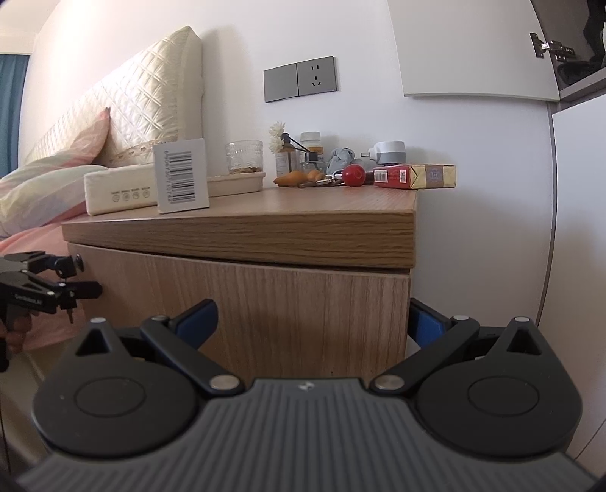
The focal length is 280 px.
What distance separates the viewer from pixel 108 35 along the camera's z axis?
76.2 cm

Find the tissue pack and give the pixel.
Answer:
(121, 189)

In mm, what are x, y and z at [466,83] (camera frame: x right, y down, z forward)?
(304, -290, 422)

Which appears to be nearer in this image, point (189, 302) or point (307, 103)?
point (189, 302)

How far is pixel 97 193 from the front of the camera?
0.29 m

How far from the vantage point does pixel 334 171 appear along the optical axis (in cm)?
49.0

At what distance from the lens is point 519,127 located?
1.363ft

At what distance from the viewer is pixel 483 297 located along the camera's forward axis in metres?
0.52

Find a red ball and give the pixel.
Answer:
[354, 175]

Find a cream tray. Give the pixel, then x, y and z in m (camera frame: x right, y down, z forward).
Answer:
(235, 182), at (-0.107, -0.077, 0.404)

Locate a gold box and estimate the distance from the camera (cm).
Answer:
(434,176), 22.8 cm

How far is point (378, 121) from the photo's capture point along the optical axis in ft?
1.73

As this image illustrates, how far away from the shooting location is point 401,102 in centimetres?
50.0

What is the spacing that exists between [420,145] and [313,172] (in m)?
0.23

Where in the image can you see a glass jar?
(244, 157)

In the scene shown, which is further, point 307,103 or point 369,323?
point 307,103

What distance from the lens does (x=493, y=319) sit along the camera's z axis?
1.697 ft

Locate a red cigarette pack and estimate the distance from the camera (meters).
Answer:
(394, 176), 0.251 meters

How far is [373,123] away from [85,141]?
76.2cm

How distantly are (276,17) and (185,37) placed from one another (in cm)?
24.8

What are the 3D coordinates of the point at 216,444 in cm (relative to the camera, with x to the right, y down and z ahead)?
(-1.6, 3.7, 3.8)

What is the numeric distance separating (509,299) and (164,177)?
0.66 metres
